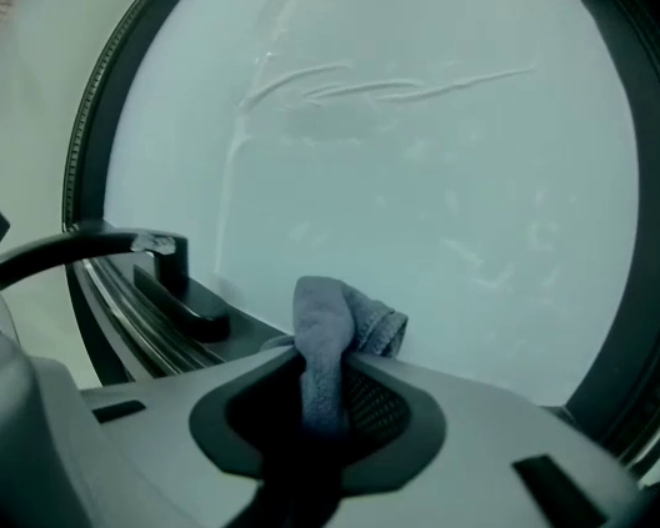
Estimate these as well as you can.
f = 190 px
Based on this photo, what's the distance between the spot at pixel x=405, y=291 and the spot at pixel x=201, y=261 (millimeters)? Answer in a sentence. The vector from the spot at pixel x=405, y=291 to the spot at pixel x=201, y=261 has a length of 176 mm.
What's the depth to the spot at pixel x=243, y=340 (millimeters)? Answer in a sentence. In this image, the depth of the spot at pixel x=243, y=340 is roughly 130 mm.
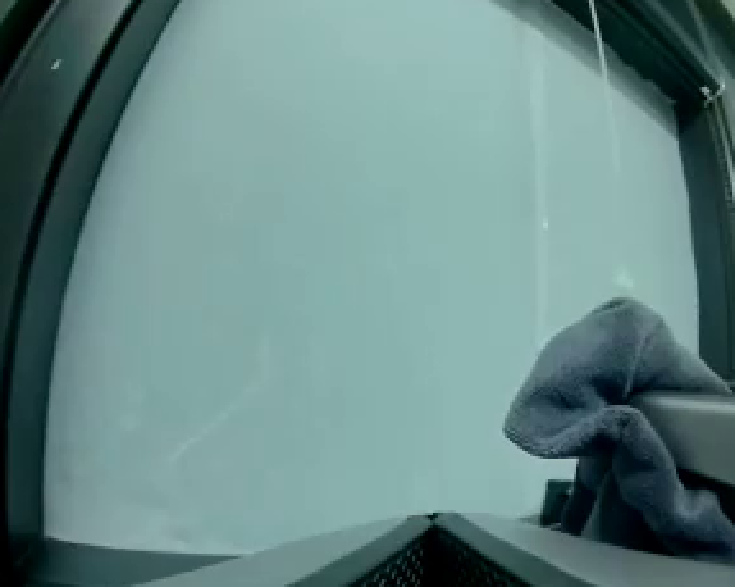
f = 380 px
Based on this photo, what's the distance between the spot at pixel x=669, y=62 and the spot at pixel x=702, y=429 (millimeters)? Answer in a sentence. The vector from the spot at pixel x=669, y=62 to the spot at pixel x=702, y=429 has a length of 690 mm.
What's the depth to the spot at pixel x=690, y=190 (millimeters)? Answer in a sentence. In this image, the depth of the spot at pixel x=690, y=190 is roughly 518 mm.
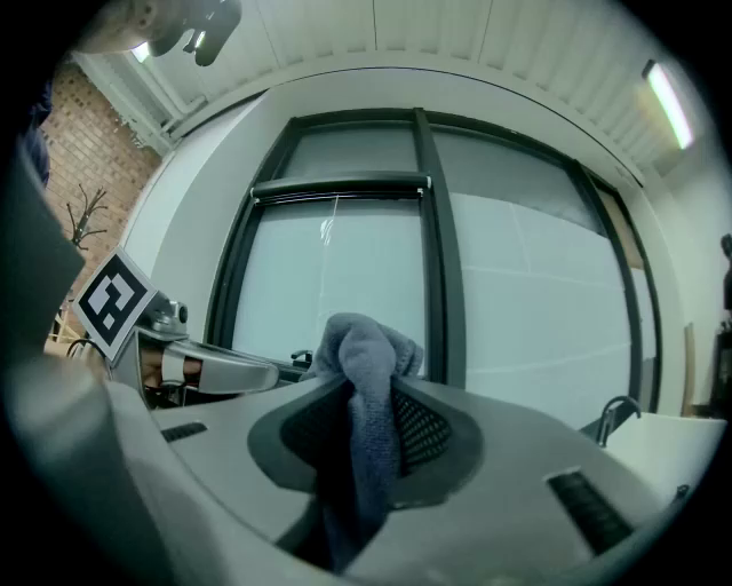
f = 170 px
Based on this photo, what's the distance between the spot at pixel x=391, y=277 and the spot at pixel x=500, y=310 (millimeters)? Answer in a sentence. The vector from the spot at pixel x=391, y=277 to the spot at pixel x=500, y=310 has a length of 405 mm.
What's the depth to the spot at pixel x=293, y=318 (millimeters)? Answer in a sentence. In this image, the depth of the spot at pixel x=293, y=318 is roughly 642 mm.
